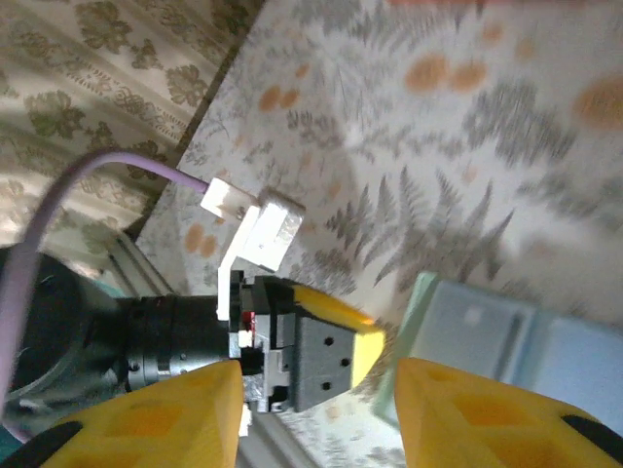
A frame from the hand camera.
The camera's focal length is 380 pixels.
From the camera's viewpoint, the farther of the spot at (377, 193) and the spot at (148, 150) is the spot at (148, 150).
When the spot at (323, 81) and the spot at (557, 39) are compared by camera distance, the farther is the spot at (323, 81).
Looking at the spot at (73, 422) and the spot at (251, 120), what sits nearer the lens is the spot at (73, 422).
